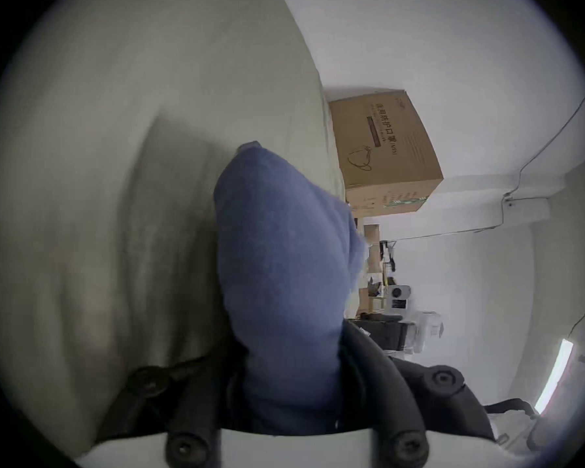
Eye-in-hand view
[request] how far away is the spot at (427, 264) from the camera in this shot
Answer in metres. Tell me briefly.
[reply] About 2.63 m.
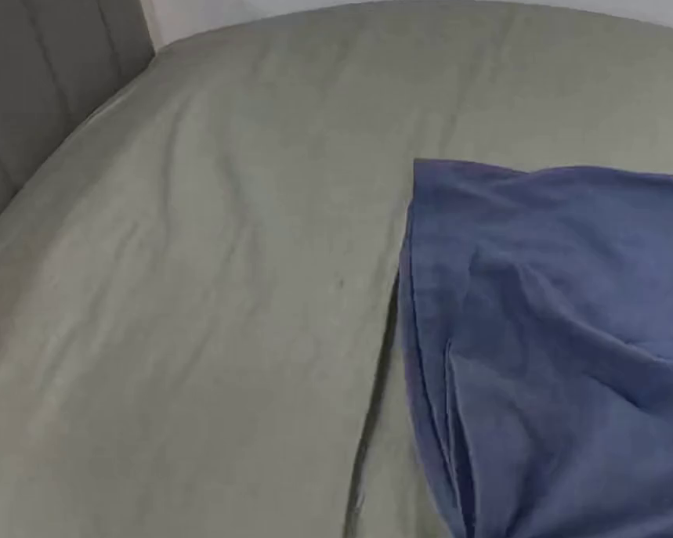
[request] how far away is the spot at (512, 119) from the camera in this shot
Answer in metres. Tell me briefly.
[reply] About 0.39 m.
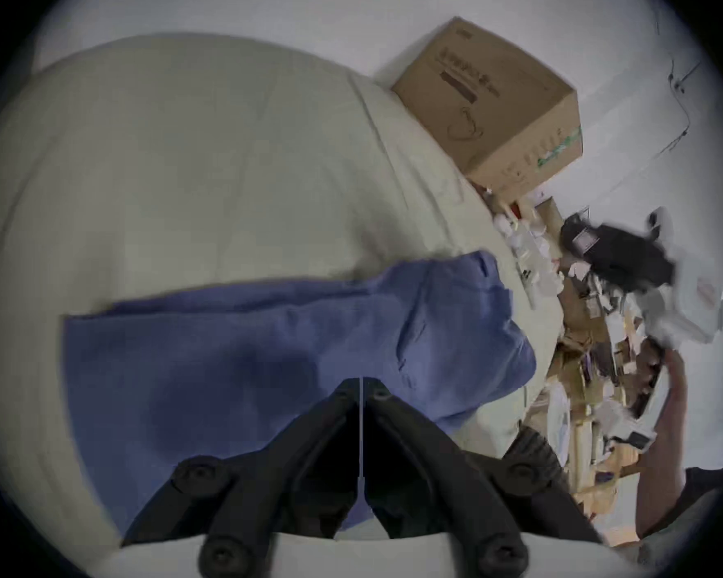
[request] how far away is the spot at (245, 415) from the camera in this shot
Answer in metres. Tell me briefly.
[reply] About 0.11 m.
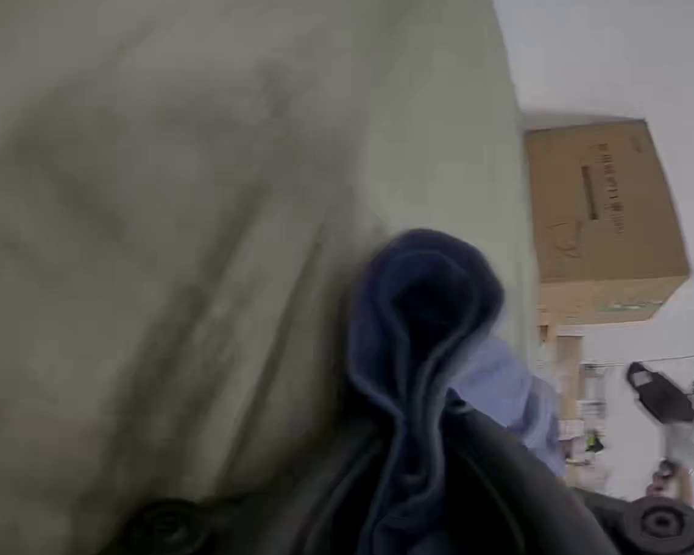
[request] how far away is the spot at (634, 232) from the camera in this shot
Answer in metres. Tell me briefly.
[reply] About 0.78 m.
